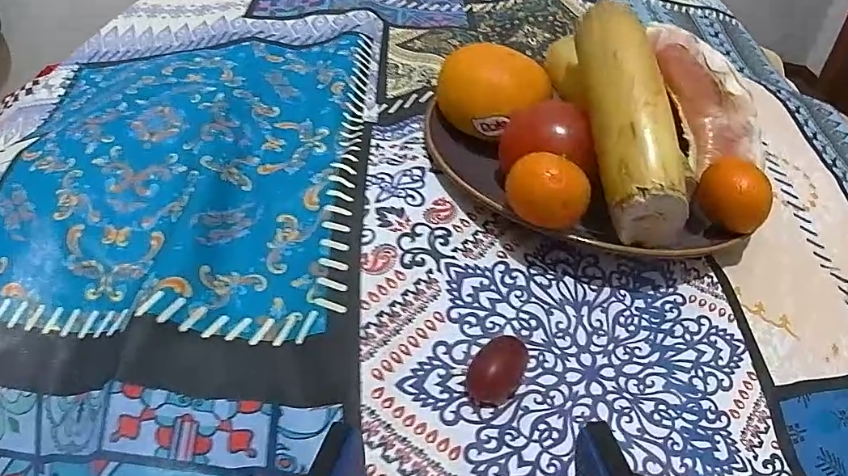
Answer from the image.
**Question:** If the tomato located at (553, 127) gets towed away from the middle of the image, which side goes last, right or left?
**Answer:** Left.

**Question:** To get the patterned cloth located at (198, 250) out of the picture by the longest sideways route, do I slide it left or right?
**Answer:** Right.

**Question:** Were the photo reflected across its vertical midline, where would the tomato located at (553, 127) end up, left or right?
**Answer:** Left.

